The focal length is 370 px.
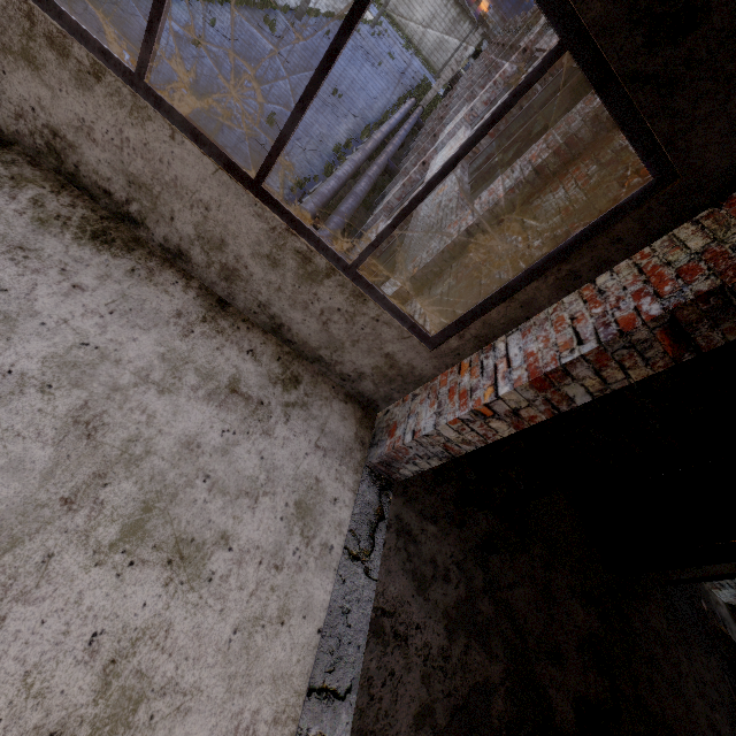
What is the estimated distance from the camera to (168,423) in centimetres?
200

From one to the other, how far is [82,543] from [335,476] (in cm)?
139

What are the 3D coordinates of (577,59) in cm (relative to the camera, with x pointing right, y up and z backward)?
(85, 125, -149)

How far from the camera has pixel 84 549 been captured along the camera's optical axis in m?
1.54

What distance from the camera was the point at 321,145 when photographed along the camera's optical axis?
16.8m

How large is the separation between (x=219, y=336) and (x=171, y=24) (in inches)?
692

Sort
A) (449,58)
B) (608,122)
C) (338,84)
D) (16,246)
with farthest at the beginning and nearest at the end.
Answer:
(449,58) > (338,84) > (608,122) > (16,246)

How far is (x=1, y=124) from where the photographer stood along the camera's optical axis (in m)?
2.15

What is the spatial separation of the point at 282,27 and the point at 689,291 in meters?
28.6

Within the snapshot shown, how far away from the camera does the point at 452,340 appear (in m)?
2.49

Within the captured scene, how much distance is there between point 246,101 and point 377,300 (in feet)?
52.9

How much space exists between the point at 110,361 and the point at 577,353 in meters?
2.39

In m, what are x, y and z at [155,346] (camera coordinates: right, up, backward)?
(-1.25, 0.12, -2.16)

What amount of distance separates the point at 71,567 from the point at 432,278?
3.76 m

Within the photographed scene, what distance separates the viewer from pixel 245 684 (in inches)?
65.4

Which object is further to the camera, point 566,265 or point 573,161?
point 573,161

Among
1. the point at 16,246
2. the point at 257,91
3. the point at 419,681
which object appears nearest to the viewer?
the point at 16,246

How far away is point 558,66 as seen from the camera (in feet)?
20.0

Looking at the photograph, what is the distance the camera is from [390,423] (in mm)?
2840

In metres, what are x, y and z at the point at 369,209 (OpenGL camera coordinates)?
(0.08, 7.23, -16.83)

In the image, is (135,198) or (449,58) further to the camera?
(449,58)

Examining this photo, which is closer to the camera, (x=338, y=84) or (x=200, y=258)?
(x=200, y=258)

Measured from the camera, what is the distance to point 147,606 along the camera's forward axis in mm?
1576
